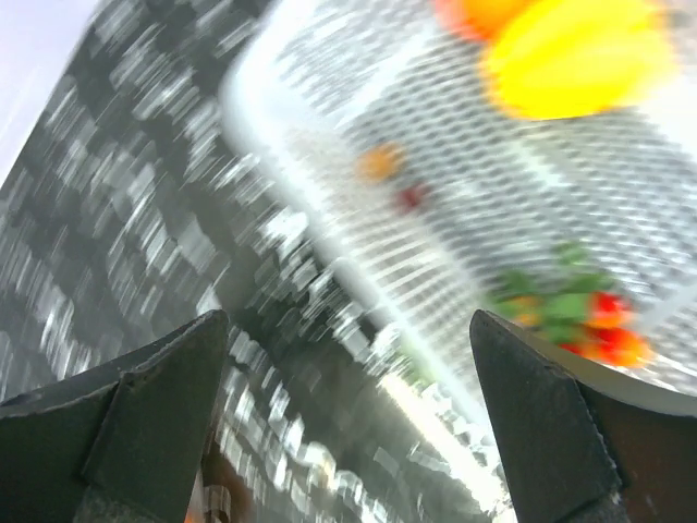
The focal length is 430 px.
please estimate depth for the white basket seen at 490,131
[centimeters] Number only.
32.6
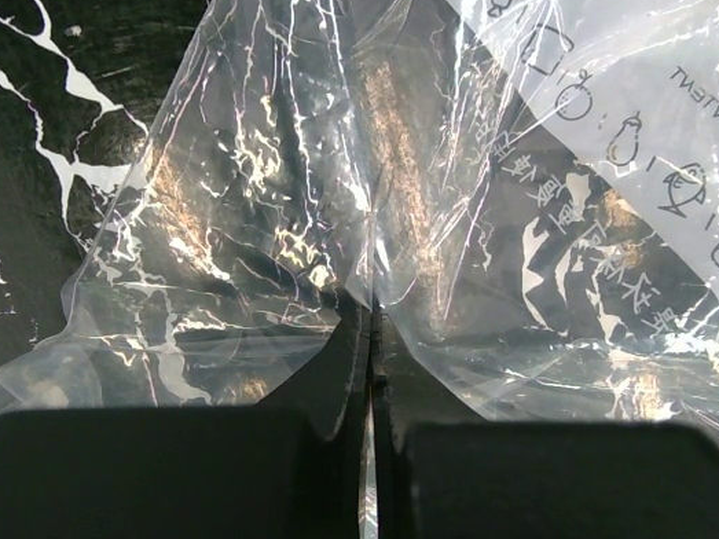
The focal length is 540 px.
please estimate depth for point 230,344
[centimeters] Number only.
15.1
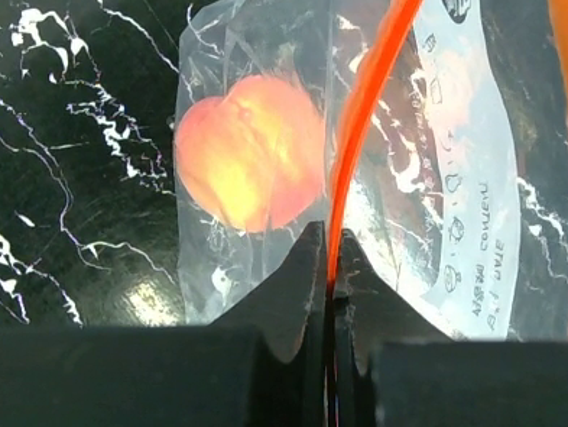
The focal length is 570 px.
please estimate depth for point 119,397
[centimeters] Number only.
3.3
